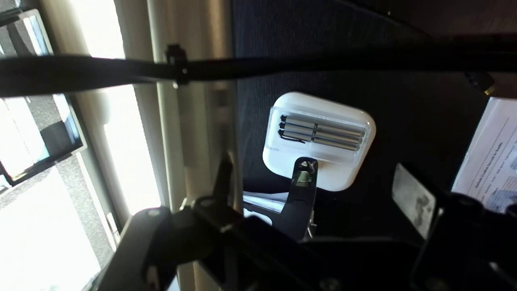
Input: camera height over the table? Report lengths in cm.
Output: approx. 47.4cm
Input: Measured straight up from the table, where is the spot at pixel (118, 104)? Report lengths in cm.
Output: approx. 5.2cm
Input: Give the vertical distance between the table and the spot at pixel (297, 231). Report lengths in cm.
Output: approx. 17.7cm
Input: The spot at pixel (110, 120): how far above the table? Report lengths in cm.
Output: approx. 5.2cm
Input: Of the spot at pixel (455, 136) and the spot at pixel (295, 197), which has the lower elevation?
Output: the spot at pixel (455, 136)
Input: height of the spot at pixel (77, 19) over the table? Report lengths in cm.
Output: approx. 5.7cm
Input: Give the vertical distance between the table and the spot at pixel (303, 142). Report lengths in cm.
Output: approx. 2.5cm
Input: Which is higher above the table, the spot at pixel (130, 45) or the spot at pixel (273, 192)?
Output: the spot at pixel (130, 45)
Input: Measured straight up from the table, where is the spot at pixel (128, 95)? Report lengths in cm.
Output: approx. 5.1cm
